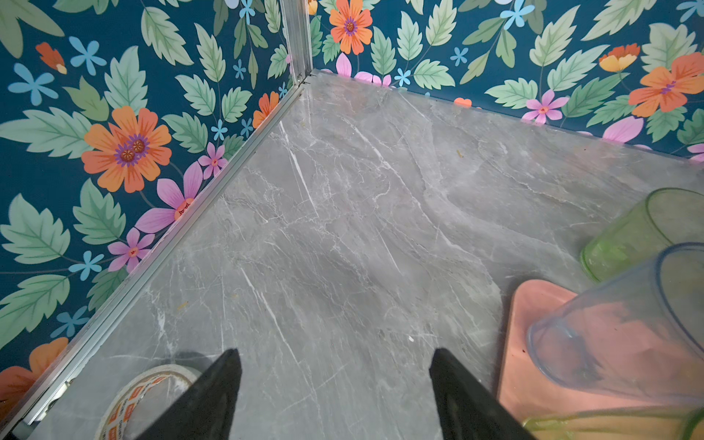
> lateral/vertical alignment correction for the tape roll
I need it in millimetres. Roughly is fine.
190 to the left; 150 down
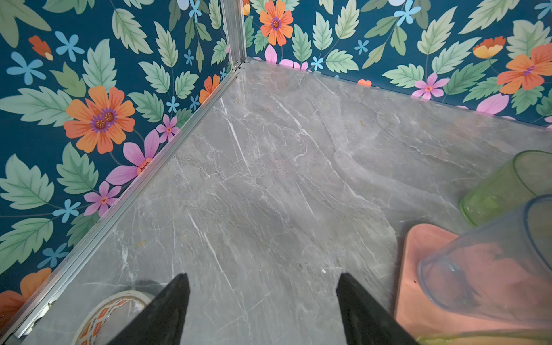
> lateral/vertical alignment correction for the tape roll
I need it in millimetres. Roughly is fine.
189 to the left; 147 down
